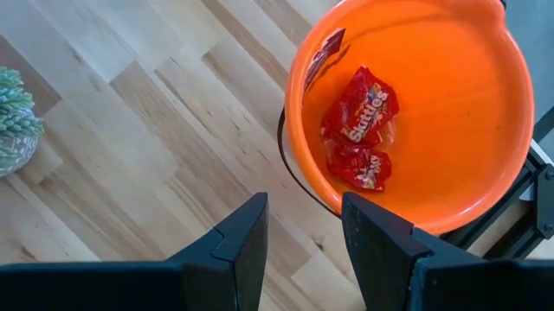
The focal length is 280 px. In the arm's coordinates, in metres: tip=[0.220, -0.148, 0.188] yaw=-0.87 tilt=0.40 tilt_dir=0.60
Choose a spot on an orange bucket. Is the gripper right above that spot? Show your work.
Orange bucket: pixel (485, 186)
Where the gripper would land: (284, 179)
Gap right in the picture: about 0.133 m
Gap up in the picture: about 0.001 m
Picture right, in the arm's axes = (cos(yaw), sin(yaw)) = (cos(-0.87), sin(-0.87)) = (0.645, -0.764)
Picture up, in the arm's axes = (-sin(yaw), cos(yaw)) = (0.764, 0.645)
Move = gap right * picture right + gap up * picture up = 0.133 * (0.645, -0.764) + 0.001 * (0.764, 0.645) = (0.087, -0.101) m
Target = tip + move = (0.220, -0.148) + (0.087, -0.101) = (0.307, -0.249) m
Distance to move = sqrt(0.087^2 + (-0.101)^2) = 0.133 m
Lined up (within 0.02 m)? 0.133 >= 0.02, so no
